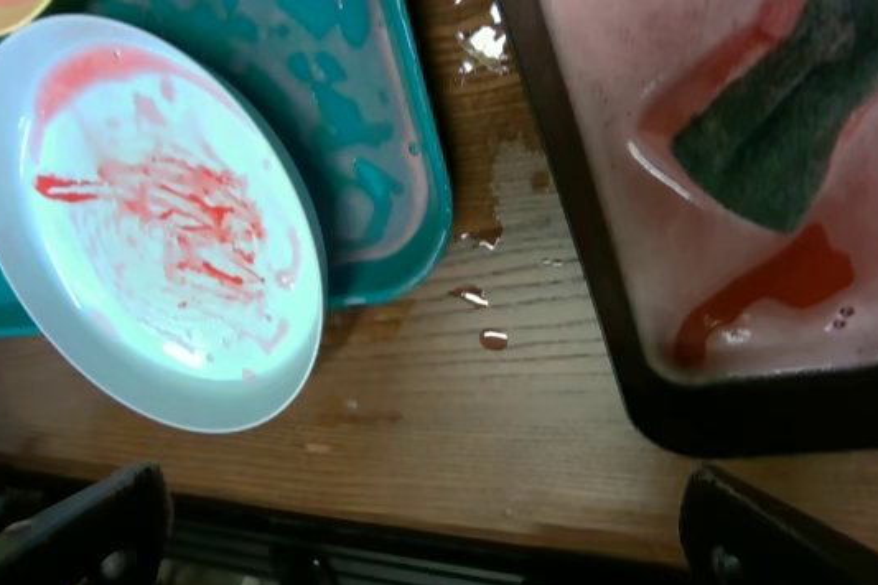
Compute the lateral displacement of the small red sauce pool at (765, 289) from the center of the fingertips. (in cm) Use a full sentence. Compared with the fingertips, the small red sauce pool at (765, 289) sits off to the side by 11.8 centimetres right.
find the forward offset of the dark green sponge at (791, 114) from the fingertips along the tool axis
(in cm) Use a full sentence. Only counting the approach direction, the dark green sponge at (791, 114) is forward of the fingertip plane by 7.3 centimetres.
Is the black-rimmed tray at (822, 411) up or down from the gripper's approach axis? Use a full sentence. In the gripper's frame, the vertical direction toward the black-rimmed tray at (822, 411) is down.
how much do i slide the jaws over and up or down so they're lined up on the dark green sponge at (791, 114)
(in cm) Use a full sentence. To aim the arm at the dark green sponge at (791, 114), jog it 9.5 centimetres right and 5.7 centimetres up.
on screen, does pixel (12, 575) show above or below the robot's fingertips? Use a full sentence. Pixel (12, 575) appears below the robot's fingertips in the image.
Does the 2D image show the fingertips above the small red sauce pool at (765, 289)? No.
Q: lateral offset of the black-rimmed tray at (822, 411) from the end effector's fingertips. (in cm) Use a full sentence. Measured left/right from the fingertips, the black-rimmed tray at (822, 411) sits 13.7 centimetres right.
